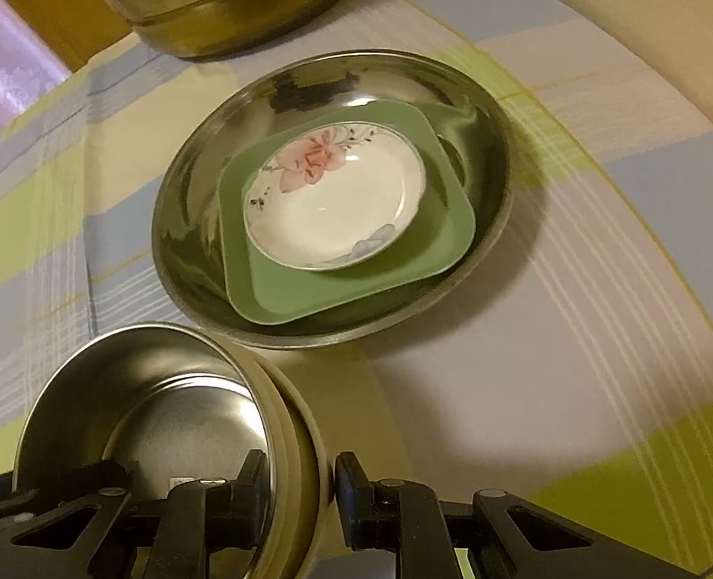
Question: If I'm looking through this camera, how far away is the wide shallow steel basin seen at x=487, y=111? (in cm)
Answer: ~23.6 cm.

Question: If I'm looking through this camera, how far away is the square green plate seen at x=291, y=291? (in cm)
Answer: ~25.3 cm.

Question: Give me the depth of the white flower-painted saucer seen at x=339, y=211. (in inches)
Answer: ~10.5 in.

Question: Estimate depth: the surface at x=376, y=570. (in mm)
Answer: ~180 mm.

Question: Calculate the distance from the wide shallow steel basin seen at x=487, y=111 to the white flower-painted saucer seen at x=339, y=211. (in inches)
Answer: ~4.1 in.

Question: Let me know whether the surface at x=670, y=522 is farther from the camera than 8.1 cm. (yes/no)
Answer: Yes.

